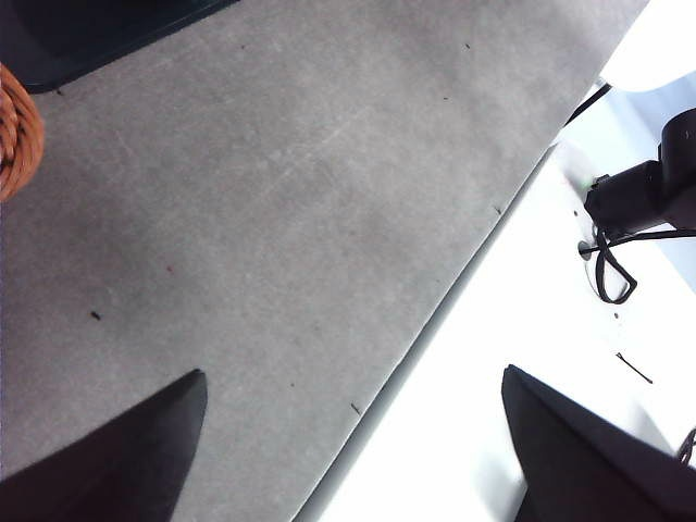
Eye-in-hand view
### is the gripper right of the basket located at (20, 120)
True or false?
True.

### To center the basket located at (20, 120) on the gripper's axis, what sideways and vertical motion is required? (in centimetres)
left 13.5 and up 5.5

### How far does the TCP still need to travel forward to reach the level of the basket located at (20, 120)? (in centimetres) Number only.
10.0

